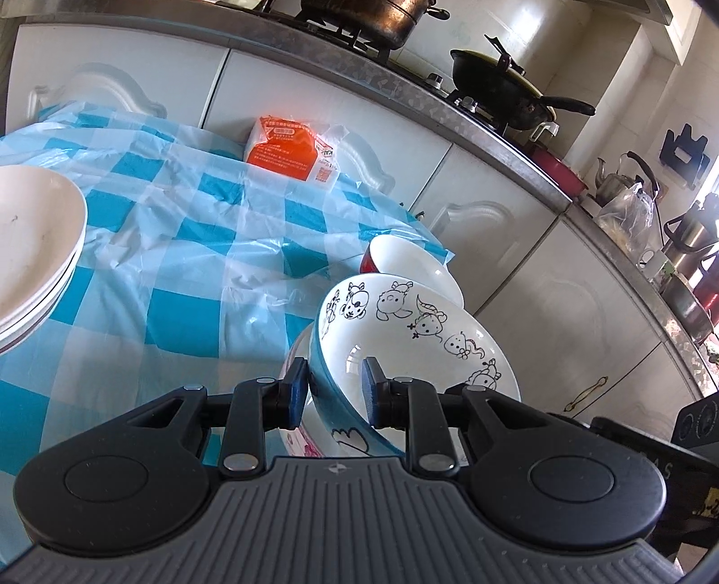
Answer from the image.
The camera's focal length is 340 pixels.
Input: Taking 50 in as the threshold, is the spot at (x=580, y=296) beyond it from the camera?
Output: No.
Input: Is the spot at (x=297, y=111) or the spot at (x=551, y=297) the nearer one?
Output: In the comparison between the spot at (x=297, y=111) and the spot at (x=551, y=297), the closer to the camera is the spot at (x=297, y=111).
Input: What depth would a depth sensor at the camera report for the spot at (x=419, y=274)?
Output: The z-distance from the camera to the spot at (x=419, y=274) is 12.7 in.
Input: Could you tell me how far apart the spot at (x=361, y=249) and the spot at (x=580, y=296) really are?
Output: The spot at (x=580, y=296) lies at a distance from the spot at (x=361, y=249) of about 21.4 in.
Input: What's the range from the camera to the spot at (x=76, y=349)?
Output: The z-distance from the camera to the spot at (x=76, y=349) is 5.5 in.
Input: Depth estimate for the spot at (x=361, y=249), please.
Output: From the viewpoint of this photo, the spot at (x=361, y=249) is 14.6 in away.
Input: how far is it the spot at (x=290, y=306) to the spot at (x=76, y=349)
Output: distance from the spot at (x=290, y=306) to the spot at (x=76, y=349) is roughly 6.2 in
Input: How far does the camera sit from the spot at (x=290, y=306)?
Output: Along the camera's viewing axis, the spot at (x=290, y=306) is 9.8 in out.
